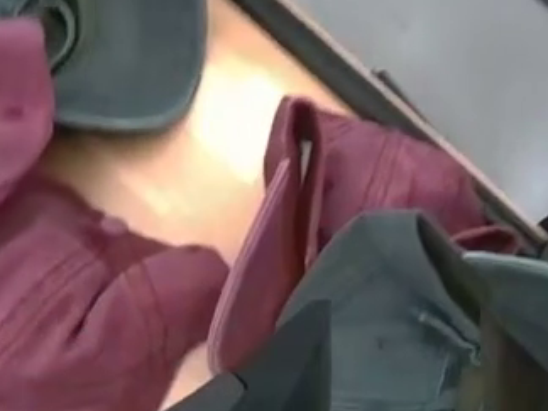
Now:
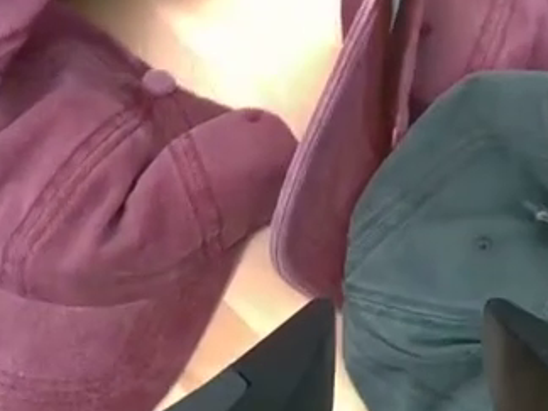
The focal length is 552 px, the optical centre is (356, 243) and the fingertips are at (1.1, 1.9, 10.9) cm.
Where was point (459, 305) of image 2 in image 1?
[364, 396]
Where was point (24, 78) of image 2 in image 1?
[2, 223]
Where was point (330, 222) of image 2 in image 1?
[257, 332]
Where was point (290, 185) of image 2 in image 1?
[224, 301]
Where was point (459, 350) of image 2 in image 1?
out of view
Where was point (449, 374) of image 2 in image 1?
out of view
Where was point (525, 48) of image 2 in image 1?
[402, 197]
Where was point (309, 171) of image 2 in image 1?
[239, 289]
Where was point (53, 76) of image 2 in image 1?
[27, 220]
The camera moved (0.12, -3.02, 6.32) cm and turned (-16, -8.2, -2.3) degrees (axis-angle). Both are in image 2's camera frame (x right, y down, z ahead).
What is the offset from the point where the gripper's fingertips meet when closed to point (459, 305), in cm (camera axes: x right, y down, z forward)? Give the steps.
Match in image 1: (364, 396)
Lens distortion: small
With the camera's turn undone = (364, 396) rotated by (16, 8.2, 2.3) degrees = (439, 240)
Shift in y = 240 - 305 = -65 px
Pixels from centre = 240 - 243 = -3 px
Depth = (focal length * move down - pixels from centre * move ahead) / shift = (552 * (-3.02) - (-3) * 6.32) / (-65) = (-1667.04 - (-18.96)) / (-65) = -1648.08 / (-65) = 25.4 cm
Right of the camera = (x - centre x) * depth / focal length = (459 - 356) * 25.4 / 552 = 4.7 cm
Down from the camera = (y - centre y) * depth / focal length = (305 - 243) * 25.4 / 552 = 2.9 cm
Offset = (right, down, depth) - fingertips = (4.7, 2.9, 25.4) - (1.1, 1.9, 10.9) = (3.6, 1.0, 14.5) cm
Would the fingertips close on that exact spot? no
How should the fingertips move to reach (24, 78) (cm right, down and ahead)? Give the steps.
Match in image 1: (2, 223)
Lens distortion: small
With the camera's turn undone = (2, 223) rotated by (16, 8.2, 2.3) degrees = (94, 58)
Shift in x = 94 - 24 = 70 px
Pixels from centre = 94 - 356 = -262 px
Depth = (focal length * move right - pixels from centre * move ahead) / shift = (552 * 0.12 - (-262) * 6.32) / 70 = (66.24 - (-1655.84)) / 70 = 1722.08 / 70 = 24.6 cm
Right of the camera ≈ -14.9 cm
Down from the camera ≈ -7.5 cm
Offset = (right, down, depth) - fingertips = (-14.9, -7.5, 24.6) - (1.1, 1.9, 10.9) = (-16.0, -9.4, 13.7) cm
Would the fingertips close on that exact spot? no
